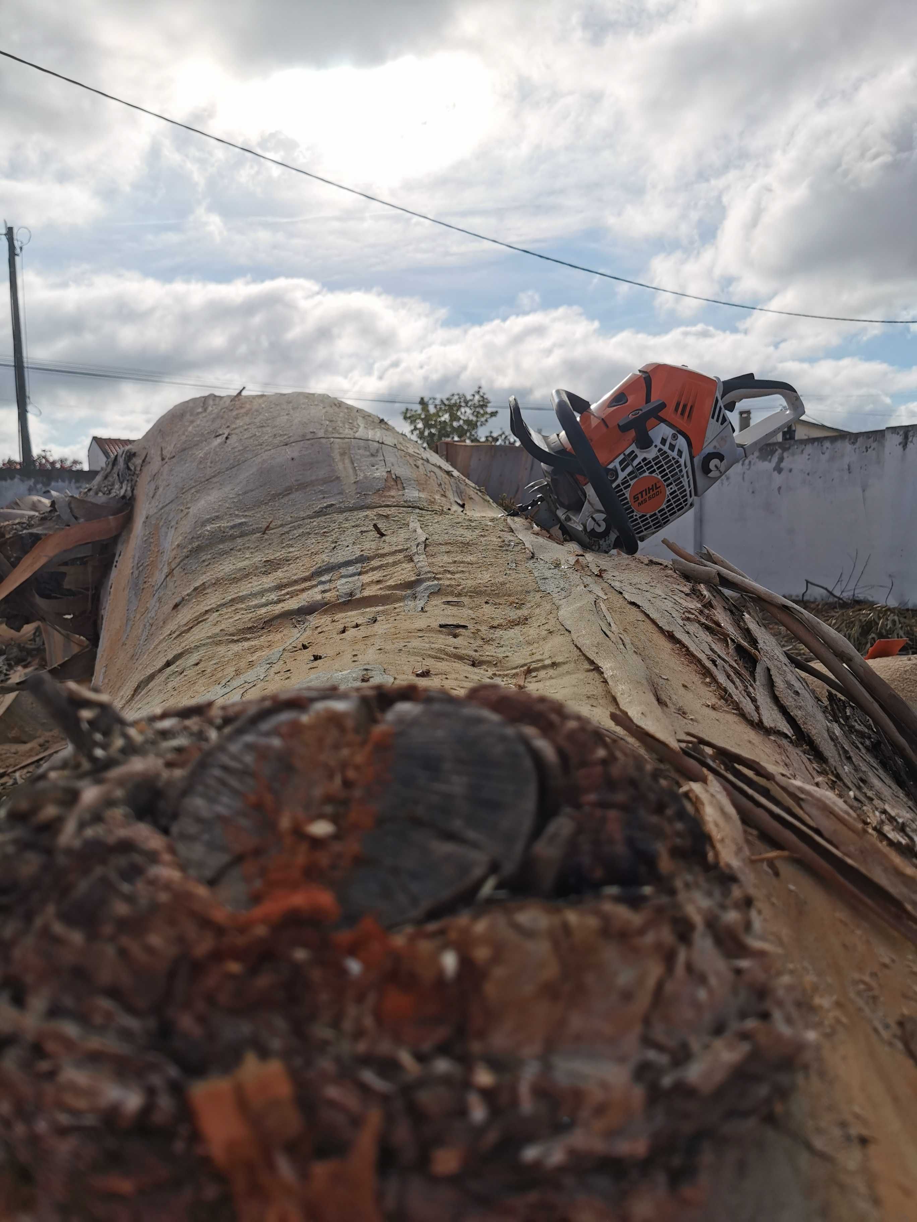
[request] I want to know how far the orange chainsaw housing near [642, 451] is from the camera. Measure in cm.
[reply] 156.1
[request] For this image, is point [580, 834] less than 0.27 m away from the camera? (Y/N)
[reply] N
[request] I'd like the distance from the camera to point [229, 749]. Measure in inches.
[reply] 25.4
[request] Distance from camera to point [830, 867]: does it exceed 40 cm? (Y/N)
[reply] Y
